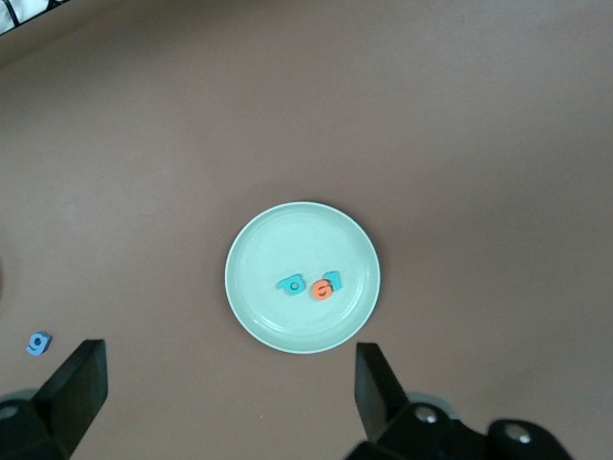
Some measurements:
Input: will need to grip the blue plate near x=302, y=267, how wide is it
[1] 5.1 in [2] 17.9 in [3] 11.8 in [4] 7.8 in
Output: 4
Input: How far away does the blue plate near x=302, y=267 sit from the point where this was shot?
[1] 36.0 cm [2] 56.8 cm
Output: 2
